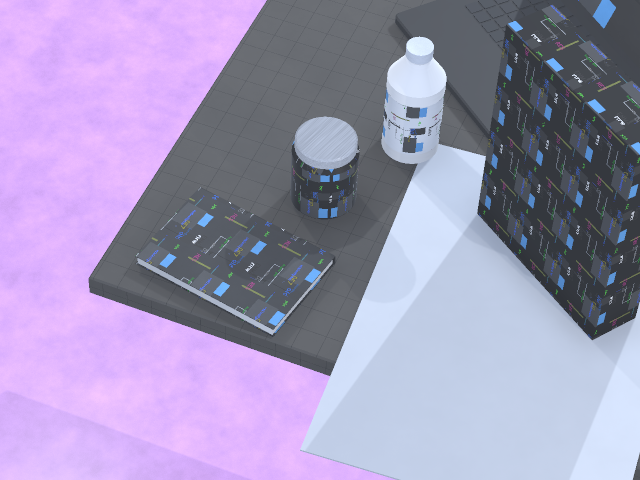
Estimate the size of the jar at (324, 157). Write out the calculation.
Physical size: about 11.2 cm
Endpoints: (323, 218), (326, 117)
Apparent size = sqrt((326 - 323)^2 + (218 - 117)^2) = 101 px
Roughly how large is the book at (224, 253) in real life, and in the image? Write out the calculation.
Physical size: about 17.9 cm
Endpoints: (166, 222), (305, 297)
Apparent size = sqrt((305 - 166)^2 + (297 - 222)^2) = 158 px
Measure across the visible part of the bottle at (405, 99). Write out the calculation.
Physical size: about 6.4 cm
Endpoints: (385, 97), (443, 103)
Apparent size = sqrt((443 - 385)^2 + (103 - 97)^2) = 58 px
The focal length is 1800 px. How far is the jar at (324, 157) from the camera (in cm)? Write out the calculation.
Depth = focal length * physical size / apparent size = 1800 * 11.2 / 101 = 199.6 cm
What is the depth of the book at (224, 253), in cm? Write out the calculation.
Depth = focal length * physical size / apparent size = 1800 * 17.9 / 158 = 203.9 cm
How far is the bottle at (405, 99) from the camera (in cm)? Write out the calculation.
Depth = focal length * physical size / apparent size = 1800 * 6.4 / 58 = 198.6 cm
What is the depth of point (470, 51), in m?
2.15
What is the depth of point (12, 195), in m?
2.91
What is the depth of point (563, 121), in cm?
176.3
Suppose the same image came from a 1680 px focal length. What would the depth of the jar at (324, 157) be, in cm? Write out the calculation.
Depth = focal length * physical size / apparent size = 1680 * 11.2 / 101 = 186.3 cm
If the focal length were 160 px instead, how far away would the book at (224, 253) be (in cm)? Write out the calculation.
Depth = focal length * physical size / apparent size = 160 * 17.9 / 158 = 18.1 cm
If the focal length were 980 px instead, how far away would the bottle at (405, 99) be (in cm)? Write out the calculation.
Depth = focal length * physical size / apparent size = 980 * 6.4 / 58 = 108.1 cm
